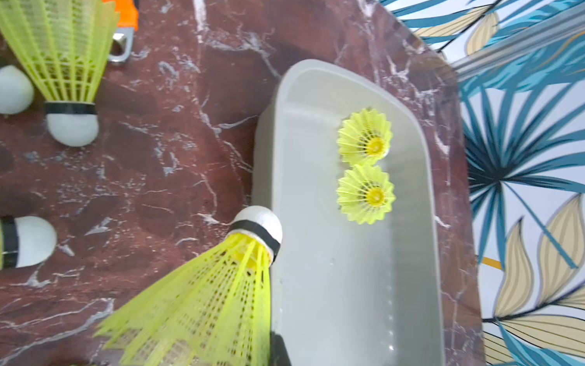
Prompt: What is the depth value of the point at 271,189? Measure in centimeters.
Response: Around 19.1 centimeters

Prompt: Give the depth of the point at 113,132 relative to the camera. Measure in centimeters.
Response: Around 17.8 centimeters

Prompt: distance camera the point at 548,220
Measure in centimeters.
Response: Around 58.6 centimeters

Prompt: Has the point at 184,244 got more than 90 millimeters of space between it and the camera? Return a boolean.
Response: True

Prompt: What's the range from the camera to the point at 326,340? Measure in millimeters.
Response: Around 283 millimeters

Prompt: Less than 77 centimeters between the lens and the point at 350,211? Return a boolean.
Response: True

